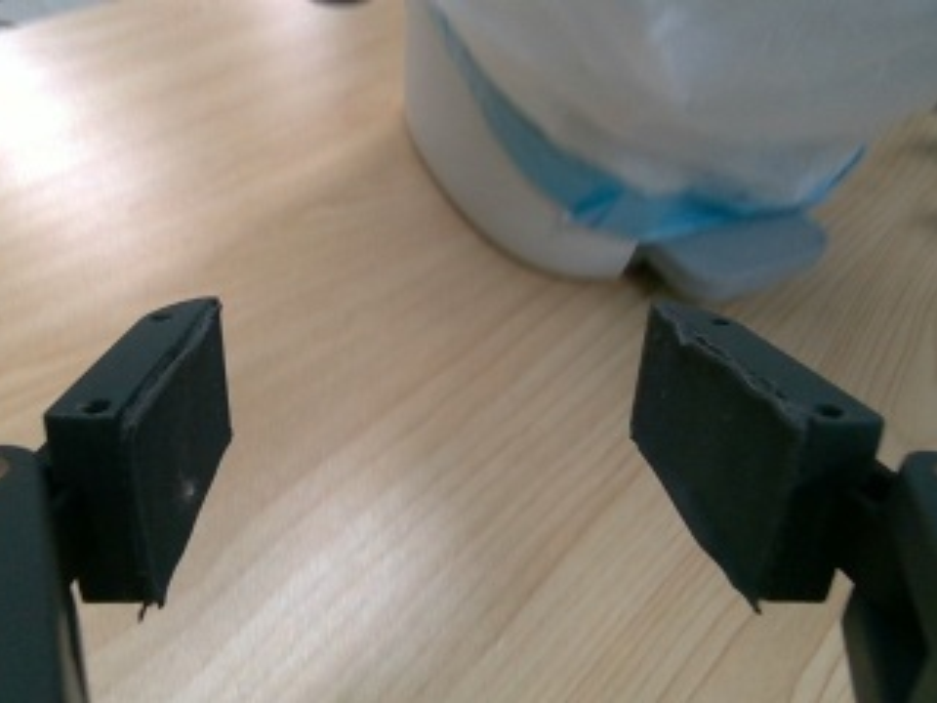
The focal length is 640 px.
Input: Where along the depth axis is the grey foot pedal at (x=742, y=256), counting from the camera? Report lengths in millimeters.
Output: ~238 millimeters
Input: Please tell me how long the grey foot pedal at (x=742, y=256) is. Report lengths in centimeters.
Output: ~6.6 centimeters
